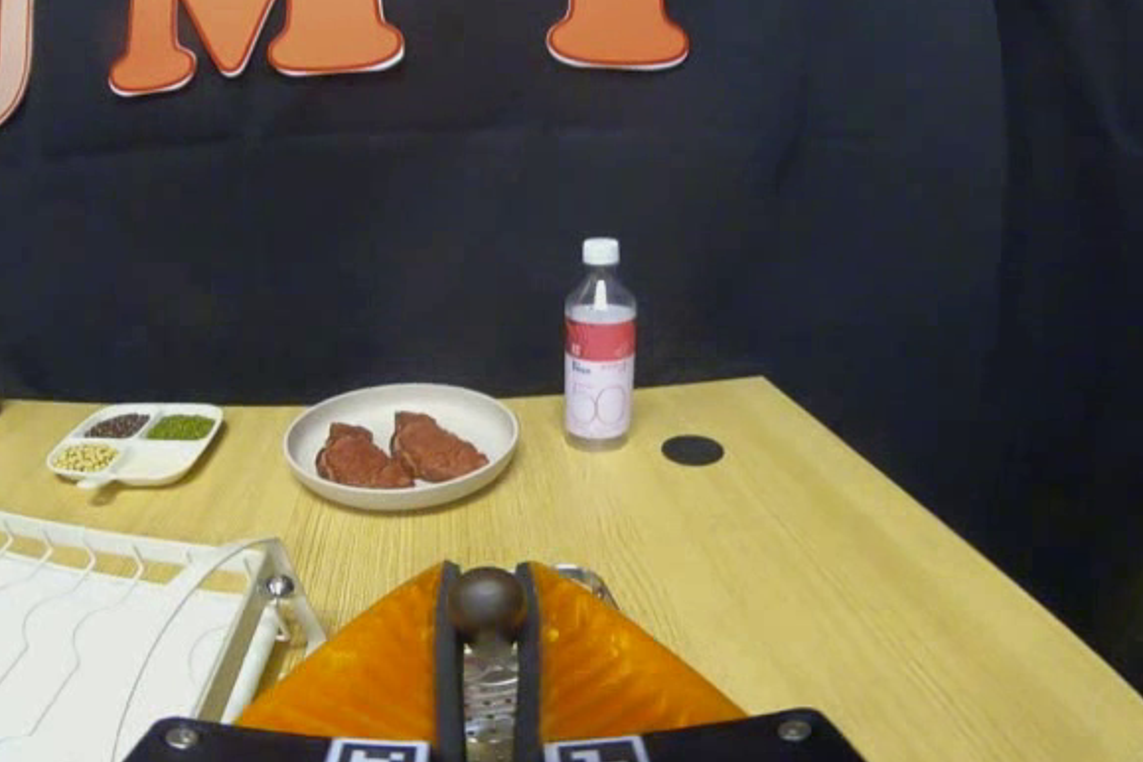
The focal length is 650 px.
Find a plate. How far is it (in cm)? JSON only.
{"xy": [468, 413], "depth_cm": 55.6}
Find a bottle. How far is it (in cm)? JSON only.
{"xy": [599, 310], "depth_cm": 48.9}
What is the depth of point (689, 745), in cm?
6.1
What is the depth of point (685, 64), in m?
0.592
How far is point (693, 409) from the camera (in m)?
0.577
